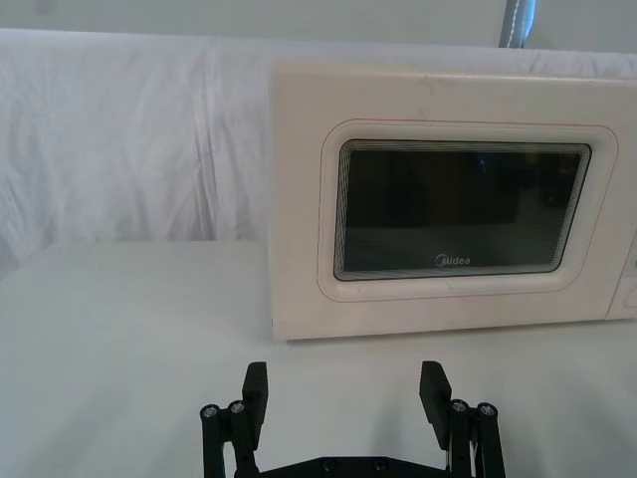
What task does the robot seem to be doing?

The gripper is facing a microwave, perhaps about to interact with it, but the exact task isn't clear.

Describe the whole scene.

A pale, cream-coloured Midea microwave sits on a smooth white surface, with a white cloth hanging behind it. The two black fingers of a gripper reach in from the bottom of the view. Part of the microwave is cut off at the right edge.

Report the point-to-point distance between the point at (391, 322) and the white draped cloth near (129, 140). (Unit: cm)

About 51.2 cm.

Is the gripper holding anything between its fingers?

No, the gripper's fingers are open with nothing between them.

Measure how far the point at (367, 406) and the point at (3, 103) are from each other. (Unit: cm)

About 69.1 cm.

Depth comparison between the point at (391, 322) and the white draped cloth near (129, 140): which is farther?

The white draped cloth near (129, 140).

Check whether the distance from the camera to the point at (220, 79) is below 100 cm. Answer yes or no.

Yes.

